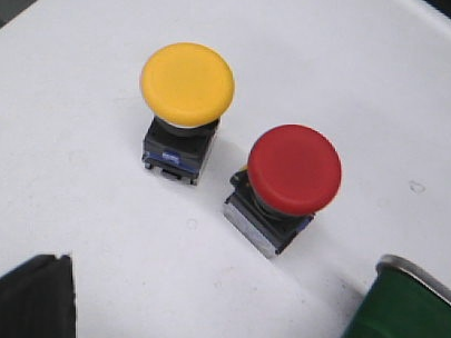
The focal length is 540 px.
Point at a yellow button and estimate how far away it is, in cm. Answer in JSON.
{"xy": [185, 80], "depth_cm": 22.6}
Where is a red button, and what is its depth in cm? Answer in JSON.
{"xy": [294, 163], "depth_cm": 22.0}
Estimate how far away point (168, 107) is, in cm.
22.0
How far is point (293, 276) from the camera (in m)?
0.276
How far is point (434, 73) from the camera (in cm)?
34.1
